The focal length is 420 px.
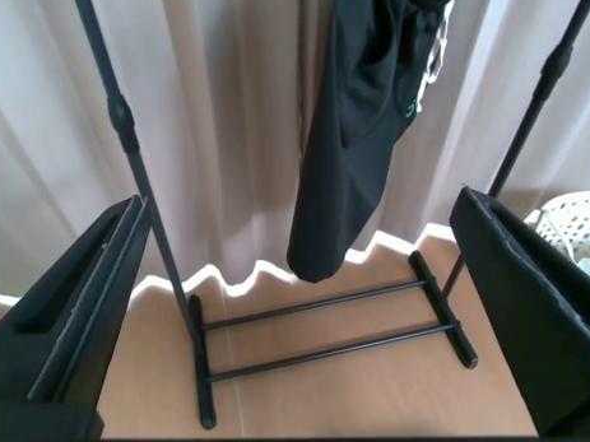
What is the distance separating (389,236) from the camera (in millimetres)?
1508

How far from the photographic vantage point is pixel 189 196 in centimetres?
109.1

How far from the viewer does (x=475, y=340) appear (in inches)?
50.64

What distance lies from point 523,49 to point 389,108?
0.539m

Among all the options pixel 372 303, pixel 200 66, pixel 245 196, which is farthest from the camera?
pixel 372 303

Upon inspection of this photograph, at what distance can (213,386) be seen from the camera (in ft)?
3.870

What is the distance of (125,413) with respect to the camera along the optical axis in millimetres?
1127

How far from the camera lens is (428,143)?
3.801ft

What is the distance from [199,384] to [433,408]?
647mm

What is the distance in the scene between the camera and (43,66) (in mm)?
746

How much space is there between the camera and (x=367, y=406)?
3.771ft

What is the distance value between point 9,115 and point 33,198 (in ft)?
0.828

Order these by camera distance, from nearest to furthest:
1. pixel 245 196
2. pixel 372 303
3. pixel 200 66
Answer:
pixel 200 66, pixel 245 196, pixel 372 303

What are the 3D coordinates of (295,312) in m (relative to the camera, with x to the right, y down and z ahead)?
(-0.005, 0.293, 1.339)

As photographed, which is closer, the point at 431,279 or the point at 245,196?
the point at 245,196

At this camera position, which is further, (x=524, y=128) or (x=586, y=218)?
(x=586, y=218)

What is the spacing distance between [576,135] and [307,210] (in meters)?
1.090

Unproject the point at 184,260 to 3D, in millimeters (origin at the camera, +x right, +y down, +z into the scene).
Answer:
(-345, 121, 1270)

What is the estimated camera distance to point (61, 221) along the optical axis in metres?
1.037

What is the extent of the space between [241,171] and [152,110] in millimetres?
277

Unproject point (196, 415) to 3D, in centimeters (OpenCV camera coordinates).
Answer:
(-27.1, 53.5, 112.4)

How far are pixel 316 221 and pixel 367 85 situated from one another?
0.193 m

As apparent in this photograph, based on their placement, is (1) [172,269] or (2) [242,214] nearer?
(1) [172,269]
